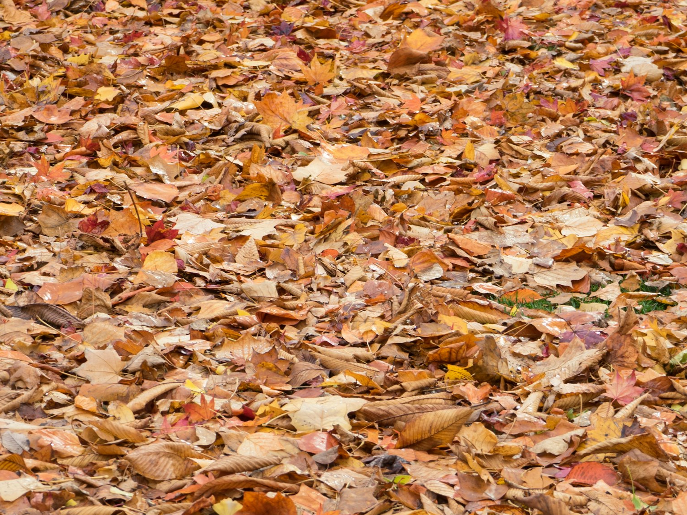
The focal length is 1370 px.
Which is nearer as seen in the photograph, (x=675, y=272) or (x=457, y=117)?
(x=675, y=272)

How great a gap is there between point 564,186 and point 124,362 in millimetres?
2011

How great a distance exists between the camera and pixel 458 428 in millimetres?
3484

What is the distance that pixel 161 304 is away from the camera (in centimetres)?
421

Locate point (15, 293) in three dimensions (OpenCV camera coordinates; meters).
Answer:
(-1.00, 0.11, 4.26)

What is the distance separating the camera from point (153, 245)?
457 cm

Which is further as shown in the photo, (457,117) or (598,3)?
(598,3)

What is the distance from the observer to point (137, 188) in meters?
5.05

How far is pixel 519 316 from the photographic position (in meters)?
4.10

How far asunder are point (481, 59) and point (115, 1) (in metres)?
1.95

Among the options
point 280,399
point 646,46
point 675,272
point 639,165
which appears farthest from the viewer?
point 646,46

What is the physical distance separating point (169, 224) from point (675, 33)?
10.5ft

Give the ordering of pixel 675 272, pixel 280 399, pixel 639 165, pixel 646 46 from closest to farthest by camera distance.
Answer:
pixel 280 399
pixel 675 272
pixel 639 165
pixel 646 46

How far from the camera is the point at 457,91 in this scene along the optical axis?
6.13m

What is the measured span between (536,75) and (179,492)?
3.60 meters

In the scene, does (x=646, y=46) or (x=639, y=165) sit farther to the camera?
(x=646, y=46)

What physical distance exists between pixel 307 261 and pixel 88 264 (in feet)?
2.31

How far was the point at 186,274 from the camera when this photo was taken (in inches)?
173

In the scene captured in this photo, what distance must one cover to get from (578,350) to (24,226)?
1.99m

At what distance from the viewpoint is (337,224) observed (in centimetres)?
474

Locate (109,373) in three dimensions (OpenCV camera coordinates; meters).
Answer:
(-0.63, 0.32, 3.78)

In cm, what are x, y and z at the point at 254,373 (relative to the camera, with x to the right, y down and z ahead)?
(-24, 32, 379)

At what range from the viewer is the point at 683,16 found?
709cm
